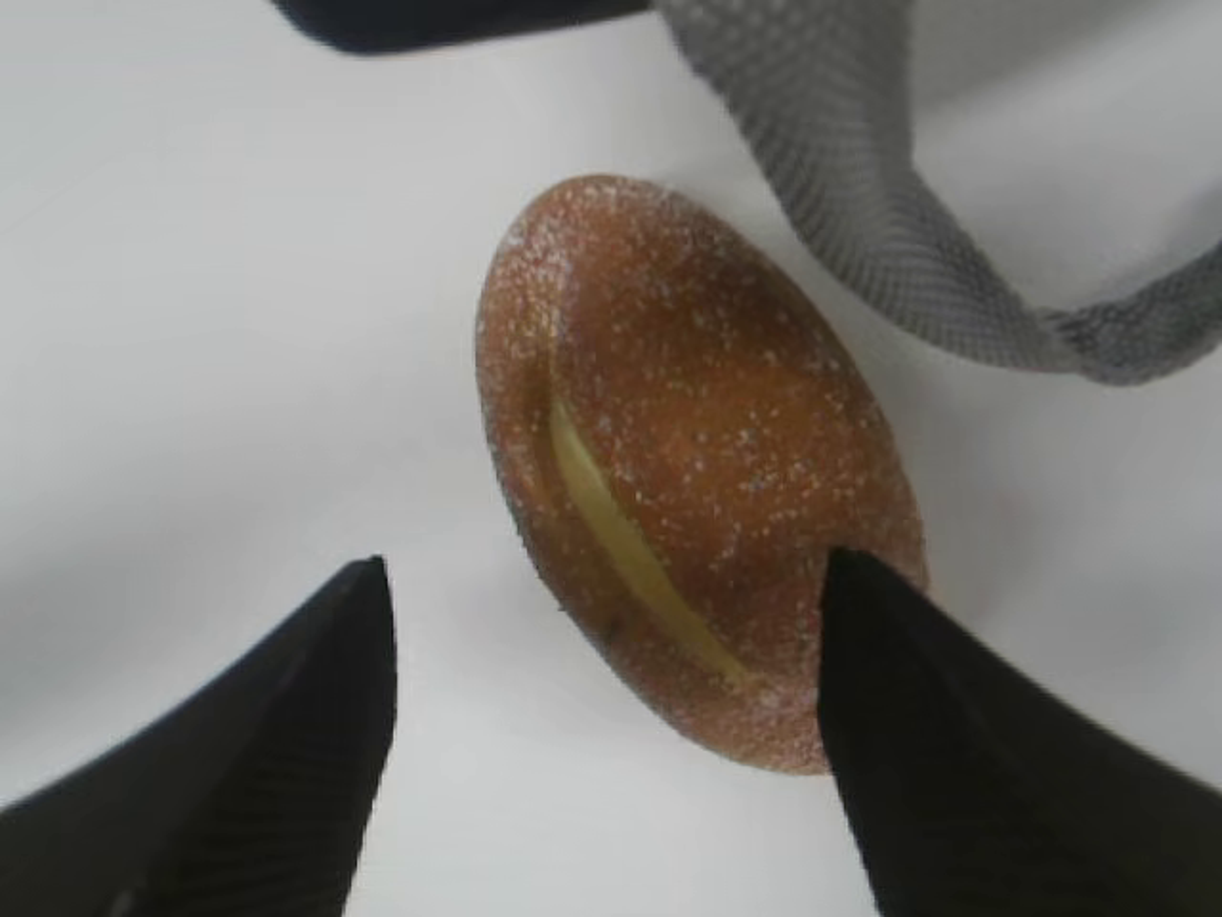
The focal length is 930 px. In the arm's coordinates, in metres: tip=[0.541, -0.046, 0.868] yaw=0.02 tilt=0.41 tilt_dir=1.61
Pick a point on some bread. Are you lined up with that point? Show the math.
Bread: pixel (690, 438)
Where the gripper would land: (605, 581)
Offset right in the picture ≈ 0.013 m
Offset up in the picture ≈ 0.023 m
Picture right, in the arm's axes = (cos(yaw), sin(yaw)) = (cos(0.02), sin(0.02)) = (1.000, 0.020)
Picture up, in the arm's axes = (-sin(yaw), cos(yaw)) = (-0.020, 1.000)
Move = offset right × picture right + offset up × picture up = 0.013 × (1.000, 0.020) + 0.023 × (-0.020, 1.000) = (0.013, 0.023) m
Target = tip + move = (0.541, -0.046) + (0.013, 0.023) = (0.554, -0.023) m
Distance to move = √(0.013² + 0.023²) = 0.026 m
Lined up (within 0.02 m)? 0.026 ≥ 0.02, so no
